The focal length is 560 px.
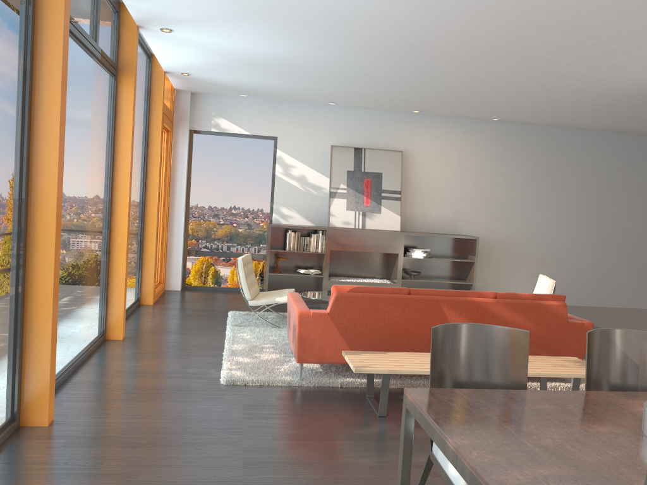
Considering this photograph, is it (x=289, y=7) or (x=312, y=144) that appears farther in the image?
(x=312, y=144)

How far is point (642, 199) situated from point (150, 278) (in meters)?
8.62

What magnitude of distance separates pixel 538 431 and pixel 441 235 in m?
7.02

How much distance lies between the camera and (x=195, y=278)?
30.1 ft

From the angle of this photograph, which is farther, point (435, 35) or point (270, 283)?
point (270, 283)

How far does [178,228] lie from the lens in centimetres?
888

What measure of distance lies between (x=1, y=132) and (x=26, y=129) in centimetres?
28

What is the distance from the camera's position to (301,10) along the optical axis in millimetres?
4804

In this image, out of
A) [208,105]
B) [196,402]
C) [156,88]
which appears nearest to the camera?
[196,402]

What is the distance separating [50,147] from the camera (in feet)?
11.2

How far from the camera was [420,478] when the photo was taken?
257cm

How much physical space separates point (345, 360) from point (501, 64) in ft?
12.4

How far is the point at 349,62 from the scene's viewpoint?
6.42m

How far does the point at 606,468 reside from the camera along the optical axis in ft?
5.82

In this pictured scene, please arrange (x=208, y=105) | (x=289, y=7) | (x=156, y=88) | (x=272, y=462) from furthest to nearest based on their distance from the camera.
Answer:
(x=208, y=105)
(x=156, y=88)
(x=289, y=7)
(x=272, y=462)

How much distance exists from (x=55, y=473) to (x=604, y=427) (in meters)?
2.64

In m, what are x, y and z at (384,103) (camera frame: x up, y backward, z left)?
(2.08, -8.69, -0.95)

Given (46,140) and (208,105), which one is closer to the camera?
(46,140)

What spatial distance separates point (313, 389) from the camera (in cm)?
454

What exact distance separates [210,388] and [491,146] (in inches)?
278

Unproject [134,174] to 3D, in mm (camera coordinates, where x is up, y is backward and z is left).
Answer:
(773, -6869, 2312)

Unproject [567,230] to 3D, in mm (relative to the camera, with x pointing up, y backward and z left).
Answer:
(121, -9990, -4354)

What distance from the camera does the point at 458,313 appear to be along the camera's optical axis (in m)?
4.66
